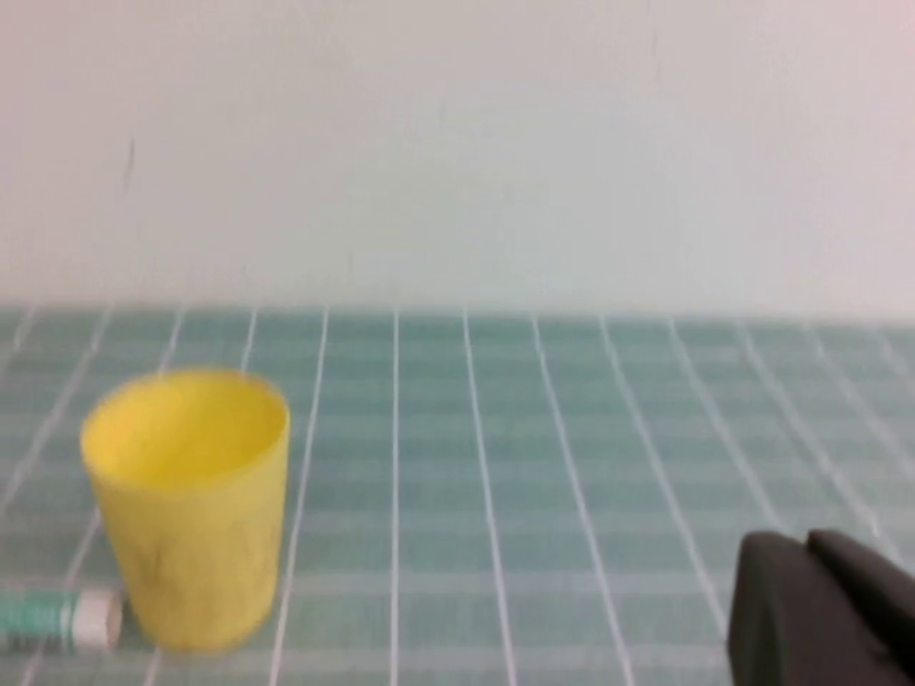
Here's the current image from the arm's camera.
Question: In the real world, how wide is the yellow cup?
Answer: Approximately 7.2 centimetres.

Question: Please estimate the real-world length of the yellow cup, taking its longest visible dimension.
Answer: Estimated 11.9 centimetres.

Question: What's the distance from my viewpoint to the yellow cup?
Answer: Looks like 32.2 centimetres.

